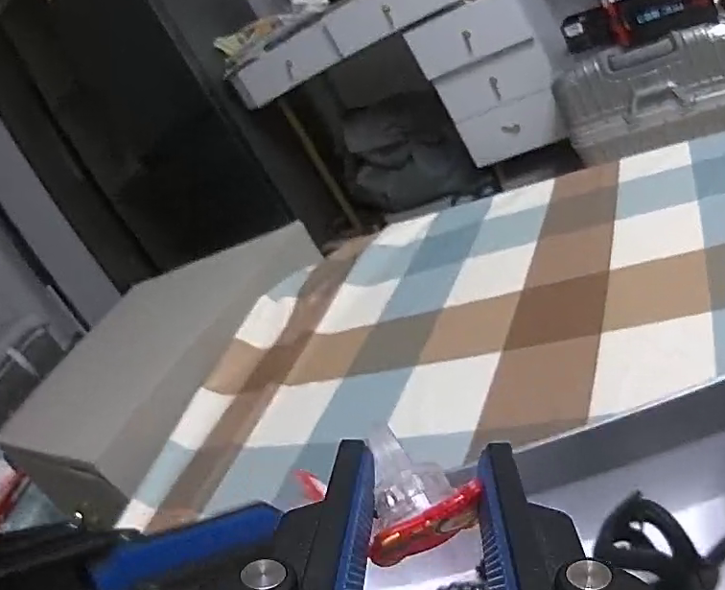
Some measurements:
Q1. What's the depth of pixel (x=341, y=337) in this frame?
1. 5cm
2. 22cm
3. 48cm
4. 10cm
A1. 3

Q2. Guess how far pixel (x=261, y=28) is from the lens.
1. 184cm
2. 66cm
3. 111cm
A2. 1

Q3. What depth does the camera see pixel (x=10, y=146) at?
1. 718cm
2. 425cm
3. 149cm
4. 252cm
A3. 4

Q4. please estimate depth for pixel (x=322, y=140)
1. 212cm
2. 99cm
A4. 1

